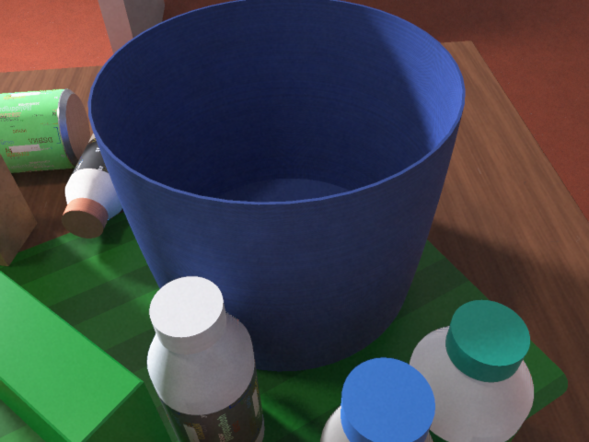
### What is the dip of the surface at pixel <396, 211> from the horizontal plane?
89°

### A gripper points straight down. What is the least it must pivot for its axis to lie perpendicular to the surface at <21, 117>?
34°

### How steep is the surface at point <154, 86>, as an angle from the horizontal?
89°

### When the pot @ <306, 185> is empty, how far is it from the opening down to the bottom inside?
150 millimetres

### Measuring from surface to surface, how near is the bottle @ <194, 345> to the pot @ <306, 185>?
10 millimetres

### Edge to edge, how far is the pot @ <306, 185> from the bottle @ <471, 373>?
40 millimetres

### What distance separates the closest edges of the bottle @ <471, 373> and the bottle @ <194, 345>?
71 millimetres

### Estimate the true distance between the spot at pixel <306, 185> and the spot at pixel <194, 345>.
250 millimetres

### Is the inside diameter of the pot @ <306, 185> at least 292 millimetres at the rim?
no

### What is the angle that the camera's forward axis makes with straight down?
44°

